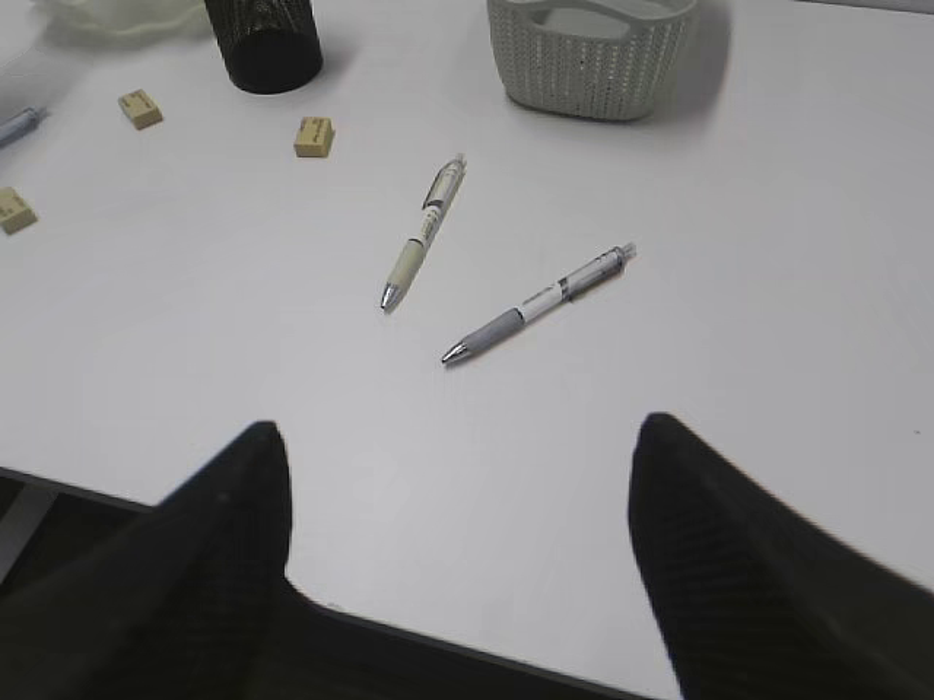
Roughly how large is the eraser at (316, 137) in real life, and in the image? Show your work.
Real span ~ 2.5 cm
Edges: (296, 137), (333, 137)
Span in pixels = 333 - 296 = 37 px
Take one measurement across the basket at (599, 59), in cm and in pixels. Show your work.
Real span ~ 12.5 cm
Edges: (496, 60), (677, 60)
Span in pixels = 677 - 496 = 181 px
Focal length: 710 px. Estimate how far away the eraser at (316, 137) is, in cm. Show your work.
Distance = focal length * real span / span in pixels = 710 * 2.5 / 37 = 48.0 cm
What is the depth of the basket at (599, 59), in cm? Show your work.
Distance = focal length * real span / span in pixels = 710 * 12.5 / 181 = 49.0 cm
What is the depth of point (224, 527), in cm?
9.1
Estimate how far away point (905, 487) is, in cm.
34.6
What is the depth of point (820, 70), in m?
0.553
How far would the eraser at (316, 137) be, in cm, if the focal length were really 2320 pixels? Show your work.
Distance = focal length * real span / span in pixels = 2320 * 2.5 / 37 = 156.8 cm
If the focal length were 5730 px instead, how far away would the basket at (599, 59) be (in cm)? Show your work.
Distance = focal length * real span / span in pixels = 5730 * 12.5 / 181 = 395.7 cm
